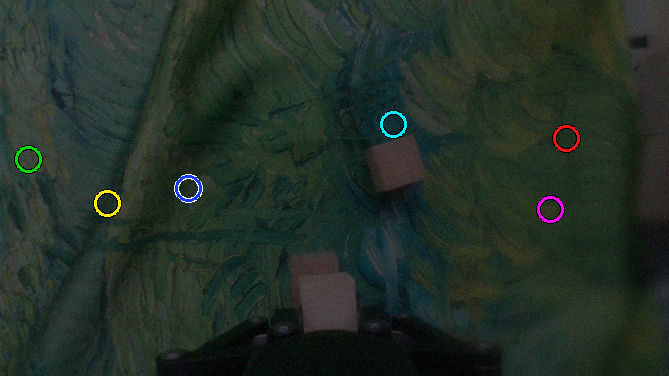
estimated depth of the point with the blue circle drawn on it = 318 mm.
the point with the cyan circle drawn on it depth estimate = 335 mm.
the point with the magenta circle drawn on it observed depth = 342 mm.
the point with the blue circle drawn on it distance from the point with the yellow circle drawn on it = 52 mm.
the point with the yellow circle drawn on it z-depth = 311 mm.
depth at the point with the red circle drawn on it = 345 mm.
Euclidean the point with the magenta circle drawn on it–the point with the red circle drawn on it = 53 mm.
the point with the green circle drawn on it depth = 311 mm.
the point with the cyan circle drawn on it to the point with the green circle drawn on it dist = 245 mm.
